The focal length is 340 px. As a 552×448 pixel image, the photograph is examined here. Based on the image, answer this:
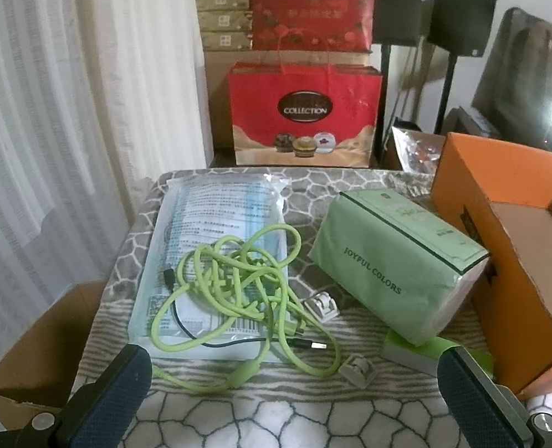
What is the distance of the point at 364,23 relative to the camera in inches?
25.82

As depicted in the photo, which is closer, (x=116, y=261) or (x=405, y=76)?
(x=116, y=261)

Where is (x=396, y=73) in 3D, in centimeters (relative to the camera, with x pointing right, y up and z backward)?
(41.2, 53.4, -106.8)

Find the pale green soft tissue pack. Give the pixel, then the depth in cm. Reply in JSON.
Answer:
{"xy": [399, 262], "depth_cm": 23.2}

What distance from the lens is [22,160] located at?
1.185 ft

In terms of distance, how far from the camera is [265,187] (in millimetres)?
367

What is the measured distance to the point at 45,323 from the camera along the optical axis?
0.437m

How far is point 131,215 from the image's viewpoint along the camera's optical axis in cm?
50.8

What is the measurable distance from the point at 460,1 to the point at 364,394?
1.012 metres

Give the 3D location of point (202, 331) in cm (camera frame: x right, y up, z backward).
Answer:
(-6.0, -8.5, -25.9)

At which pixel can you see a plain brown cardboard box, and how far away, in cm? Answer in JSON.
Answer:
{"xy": [41, 365], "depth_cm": 39.5}

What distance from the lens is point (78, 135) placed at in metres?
0.401

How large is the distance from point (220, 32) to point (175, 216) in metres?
0.561

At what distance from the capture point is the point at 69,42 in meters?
0.328

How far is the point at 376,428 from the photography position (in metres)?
0.206

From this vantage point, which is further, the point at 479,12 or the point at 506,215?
the point at 479,12

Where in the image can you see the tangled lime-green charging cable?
[240,293]

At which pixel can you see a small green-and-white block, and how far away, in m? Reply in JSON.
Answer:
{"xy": [412, 351], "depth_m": 0.233}

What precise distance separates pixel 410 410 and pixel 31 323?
54.0cm

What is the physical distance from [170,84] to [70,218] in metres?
0.270

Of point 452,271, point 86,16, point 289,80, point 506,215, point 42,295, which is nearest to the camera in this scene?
point 452,271
